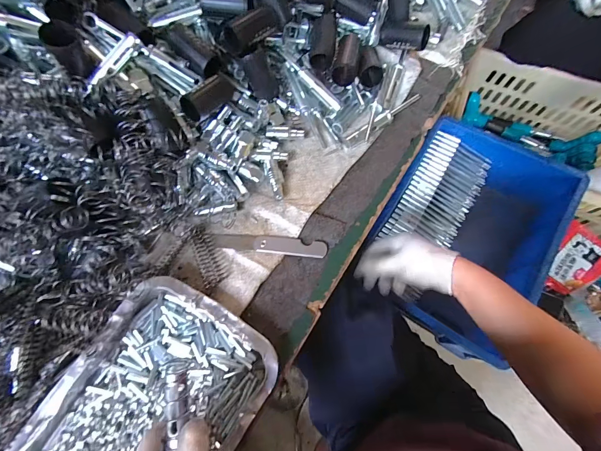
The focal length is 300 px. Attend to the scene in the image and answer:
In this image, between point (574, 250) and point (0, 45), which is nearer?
point (0, 45)

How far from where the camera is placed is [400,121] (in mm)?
427

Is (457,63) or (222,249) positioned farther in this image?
(457,63)

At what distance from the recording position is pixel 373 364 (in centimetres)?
41.1

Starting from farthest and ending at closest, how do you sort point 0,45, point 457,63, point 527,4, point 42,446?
1. point 527,4
2. point 457,63
3. point 0,45
4. point 42,446

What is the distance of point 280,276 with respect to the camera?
1.199 ft

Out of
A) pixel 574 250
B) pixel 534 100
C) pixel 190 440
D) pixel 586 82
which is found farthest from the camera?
pixel 534 100

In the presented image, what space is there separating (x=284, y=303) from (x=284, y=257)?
54 millimetres

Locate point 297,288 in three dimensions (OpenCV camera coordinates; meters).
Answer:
(-0.003, 0.075, 0.360)

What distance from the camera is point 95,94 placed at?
0.335 metres

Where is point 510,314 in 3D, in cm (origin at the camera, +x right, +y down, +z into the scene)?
(23.3, 9.9, 33.3)

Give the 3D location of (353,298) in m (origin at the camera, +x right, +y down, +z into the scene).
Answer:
(0.077, 0.105, 0.435)

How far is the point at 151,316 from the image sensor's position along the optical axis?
0.334 metres

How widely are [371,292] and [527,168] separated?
1.474 feet

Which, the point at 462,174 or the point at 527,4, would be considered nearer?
the point at 462,174

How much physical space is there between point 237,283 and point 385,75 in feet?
1.168

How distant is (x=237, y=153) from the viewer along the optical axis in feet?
1.245

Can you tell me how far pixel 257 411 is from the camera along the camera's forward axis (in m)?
0.303

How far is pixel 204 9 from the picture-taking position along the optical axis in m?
0.381

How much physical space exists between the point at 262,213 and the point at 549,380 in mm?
356

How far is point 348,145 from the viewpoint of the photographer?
1.354 feet

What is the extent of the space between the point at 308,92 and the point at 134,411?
43.7cm

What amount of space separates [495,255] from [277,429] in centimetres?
73.2
